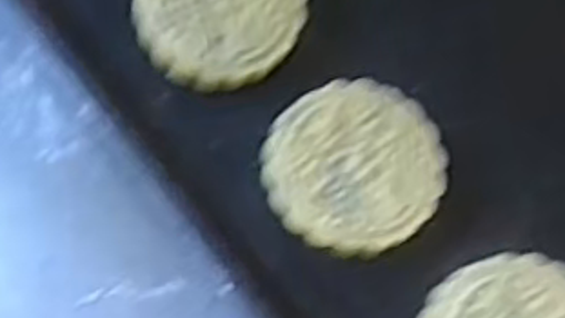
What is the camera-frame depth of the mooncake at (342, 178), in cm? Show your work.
Edges: (259, 167), (448, 167)
Actual size across the view ≈ 8.0 cm
Size in the image = 448 − 259 = 189 px
Focal length ≈ 1070 px
Distance = focal length × actual size ÷ size in the image = 1070 × 8.0 ÷ 189 = 45.3 cm
